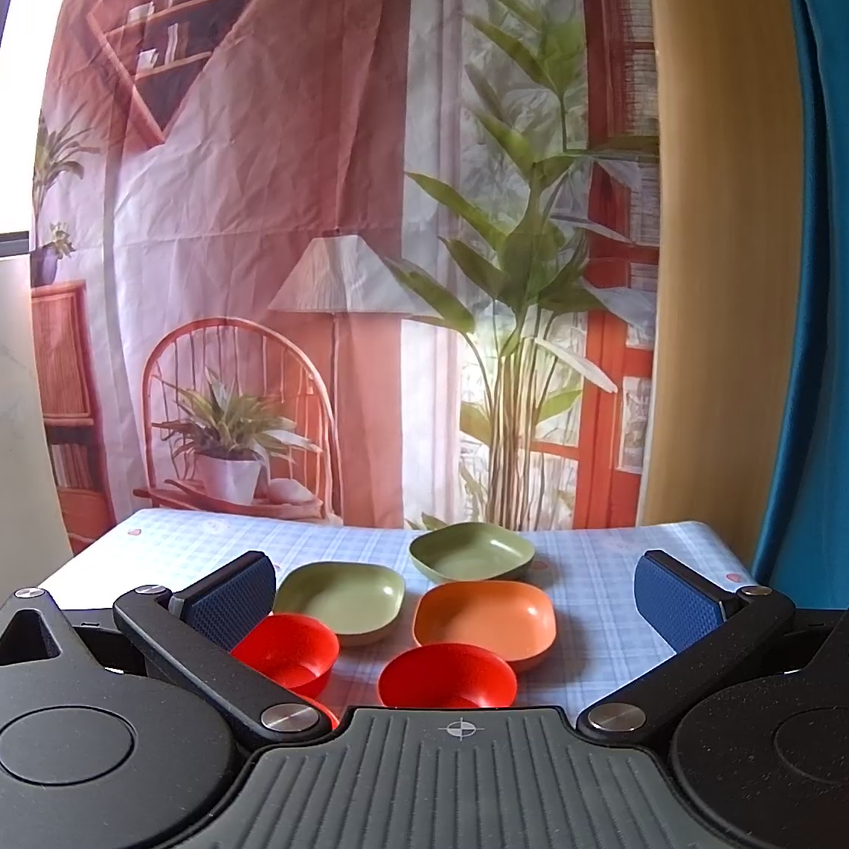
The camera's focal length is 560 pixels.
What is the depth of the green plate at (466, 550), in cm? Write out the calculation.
Actual size ~ 16.4 cm
Edge pixels: (411, 555), (533, 547)
Apparent size = sqrt((533 - 411)**2 + (555 - 547)**2) = 122 px
Distance = focal length * actual size / apparent size = 560 * 16.4 / 122 = 75.3 cm
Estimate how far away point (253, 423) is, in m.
0.949
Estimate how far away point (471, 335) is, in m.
0.858
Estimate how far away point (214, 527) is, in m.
0.827
